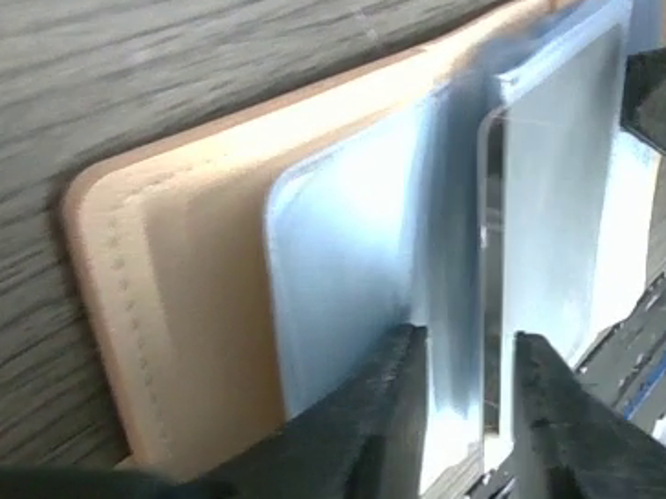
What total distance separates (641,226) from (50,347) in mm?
188

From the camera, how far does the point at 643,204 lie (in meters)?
0.228

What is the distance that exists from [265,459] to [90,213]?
3.3cm

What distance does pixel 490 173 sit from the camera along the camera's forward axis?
0.145 m

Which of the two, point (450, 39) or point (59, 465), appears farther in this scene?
point (450, 39)

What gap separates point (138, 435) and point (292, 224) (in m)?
0.034

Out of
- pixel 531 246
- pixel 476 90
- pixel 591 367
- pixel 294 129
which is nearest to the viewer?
pixel 294 129

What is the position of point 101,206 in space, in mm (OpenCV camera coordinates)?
(-25, -5, 93)

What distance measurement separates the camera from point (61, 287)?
94 mm

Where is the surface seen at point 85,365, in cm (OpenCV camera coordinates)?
(-2.8, 1.4, 10.0)

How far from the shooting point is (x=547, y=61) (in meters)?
0.145

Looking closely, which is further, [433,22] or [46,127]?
[433,22]

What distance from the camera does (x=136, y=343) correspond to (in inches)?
4.10

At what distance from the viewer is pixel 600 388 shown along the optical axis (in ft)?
0.918

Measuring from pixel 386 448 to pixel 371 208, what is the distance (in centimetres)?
4.0

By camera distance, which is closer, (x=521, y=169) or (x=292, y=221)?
(x=292, y=221)

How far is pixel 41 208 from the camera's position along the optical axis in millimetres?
89

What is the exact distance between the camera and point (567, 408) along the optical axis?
9.8 centimetres

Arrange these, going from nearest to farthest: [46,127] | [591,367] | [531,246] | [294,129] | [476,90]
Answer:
1. [46,127]
2. [294,129]
3. [476,90]
4. [531,246]
5. [591,367]

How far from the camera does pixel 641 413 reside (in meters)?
0.328

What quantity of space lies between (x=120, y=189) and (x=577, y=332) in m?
0.141

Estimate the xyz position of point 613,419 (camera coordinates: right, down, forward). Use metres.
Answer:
(0.035, 0.021, 0.093)

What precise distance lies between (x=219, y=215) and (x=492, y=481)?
0.150 m
